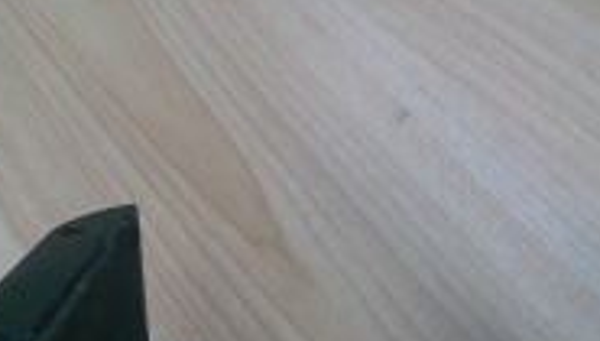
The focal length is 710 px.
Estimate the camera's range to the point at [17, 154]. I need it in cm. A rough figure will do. Roughly 15 centimeters from the viewpoint.
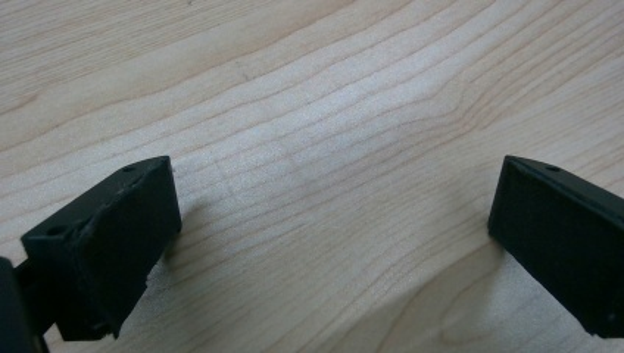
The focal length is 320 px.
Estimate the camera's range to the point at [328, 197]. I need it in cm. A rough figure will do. Roughly 10 centimeters from the viewpoint.
